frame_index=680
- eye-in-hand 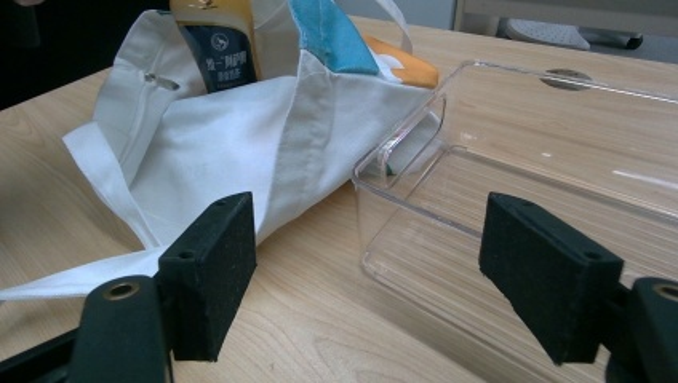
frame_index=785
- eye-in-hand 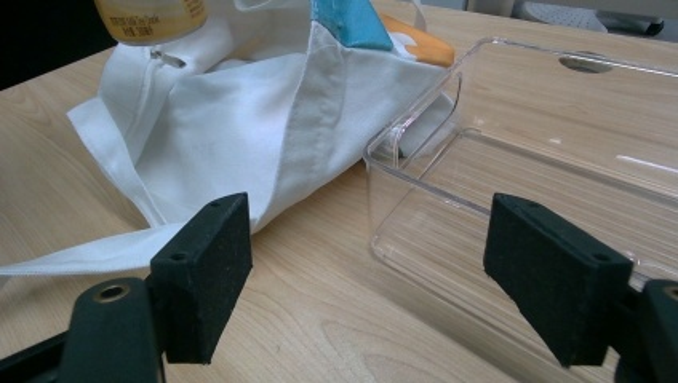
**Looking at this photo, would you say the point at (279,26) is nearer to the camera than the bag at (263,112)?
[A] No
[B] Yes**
[A] No

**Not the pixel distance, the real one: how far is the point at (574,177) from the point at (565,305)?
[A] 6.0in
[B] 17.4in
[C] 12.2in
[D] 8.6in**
[D] 8.6in

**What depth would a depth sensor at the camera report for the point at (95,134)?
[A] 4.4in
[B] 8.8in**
[B] 8.8in

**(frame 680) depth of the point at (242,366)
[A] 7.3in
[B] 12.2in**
[A] 7.3in

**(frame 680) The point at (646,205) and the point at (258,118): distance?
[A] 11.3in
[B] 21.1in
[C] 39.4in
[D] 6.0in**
[A] 11.3in

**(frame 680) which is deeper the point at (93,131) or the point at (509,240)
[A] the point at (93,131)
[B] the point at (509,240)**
[A] the point at (93,131)

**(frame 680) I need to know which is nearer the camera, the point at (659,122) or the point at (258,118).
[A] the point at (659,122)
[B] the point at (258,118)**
[B] the point at (258,118)

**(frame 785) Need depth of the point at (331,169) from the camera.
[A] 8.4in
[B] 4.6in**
[A] 8.4in

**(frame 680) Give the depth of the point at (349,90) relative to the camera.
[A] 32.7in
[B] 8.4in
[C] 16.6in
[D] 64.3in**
[B] 8.4in

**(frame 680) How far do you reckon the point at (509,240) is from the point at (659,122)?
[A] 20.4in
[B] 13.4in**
[B] 13.4in

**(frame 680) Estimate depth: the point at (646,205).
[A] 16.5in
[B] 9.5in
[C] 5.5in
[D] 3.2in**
[B] 9.5in

